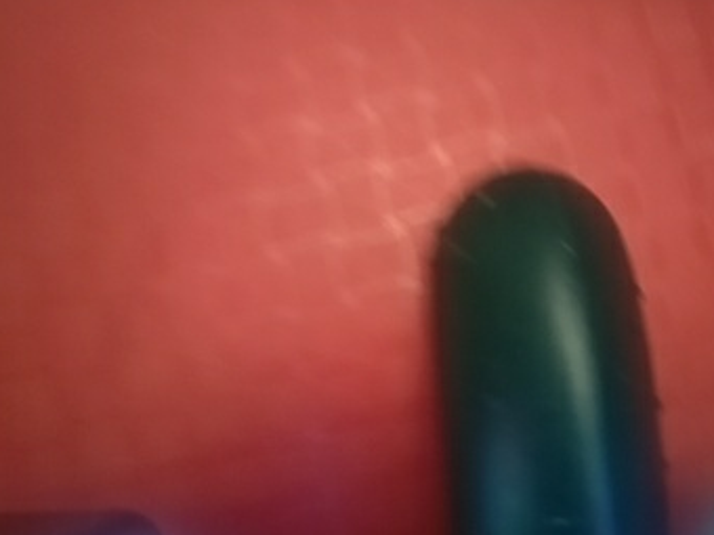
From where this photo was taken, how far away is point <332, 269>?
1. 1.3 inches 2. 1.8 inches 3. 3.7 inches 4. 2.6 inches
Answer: 3.
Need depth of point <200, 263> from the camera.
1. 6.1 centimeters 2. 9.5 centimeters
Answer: 2.
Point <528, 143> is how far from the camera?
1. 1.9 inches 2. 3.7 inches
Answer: 2.
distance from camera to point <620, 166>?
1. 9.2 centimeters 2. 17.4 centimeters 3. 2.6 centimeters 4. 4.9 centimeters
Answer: 1.
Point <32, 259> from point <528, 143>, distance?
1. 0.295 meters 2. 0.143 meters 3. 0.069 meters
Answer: 3.
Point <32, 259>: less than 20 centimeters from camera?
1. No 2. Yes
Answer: 2.
